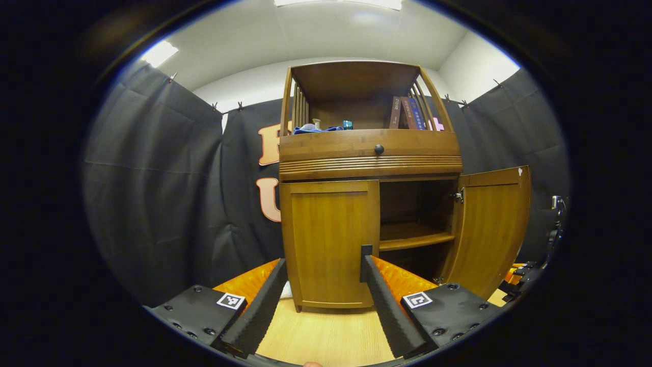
the spot at (347, 257) camera distance: 0.433 m.
the spot at (335, 270)–the spot at (347, 257) distance: 0.065 m.
Euclidean distance the spot at (343, 101) to the spot at (399, 176): 0.665 m.
